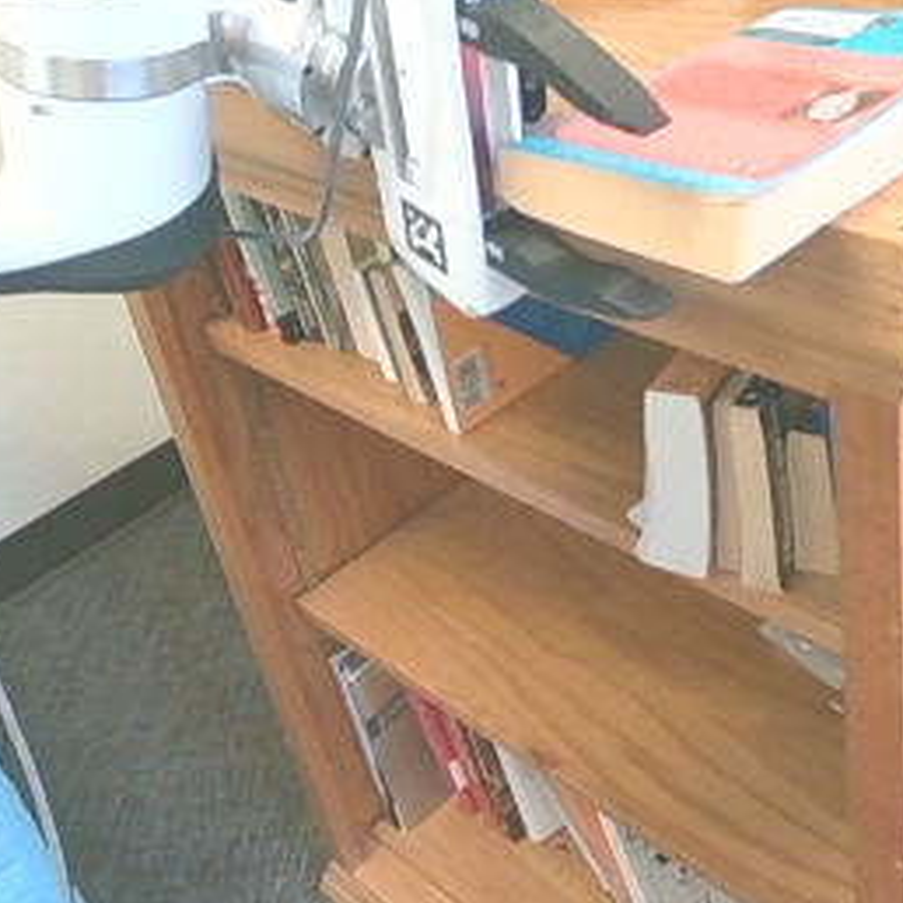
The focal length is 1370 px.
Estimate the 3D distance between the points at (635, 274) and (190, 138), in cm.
22.5
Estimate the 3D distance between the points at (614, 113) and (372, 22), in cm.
14.2
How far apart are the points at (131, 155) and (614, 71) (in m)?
0.240
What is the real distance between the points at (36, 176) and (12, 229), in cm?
2.6
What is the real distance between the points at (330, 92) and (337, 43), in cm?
2.2
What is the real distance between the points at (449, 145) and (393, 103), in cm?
4.2
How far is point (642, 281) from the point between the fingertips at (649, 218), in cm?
4.2
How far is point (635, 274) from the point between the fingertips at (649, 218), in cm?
4.4
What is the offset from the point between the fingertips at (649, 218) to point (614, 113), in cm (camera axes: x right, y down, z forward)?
-1.5, -3.4, -3.2
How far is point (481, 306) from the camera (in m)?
0.637
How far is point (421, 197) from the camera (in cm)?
62.4
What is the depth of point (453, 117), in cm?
56.8
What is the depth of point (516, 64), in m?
0.521
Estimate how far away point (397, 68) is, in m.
0.579
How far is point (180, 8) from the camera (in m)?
0.603
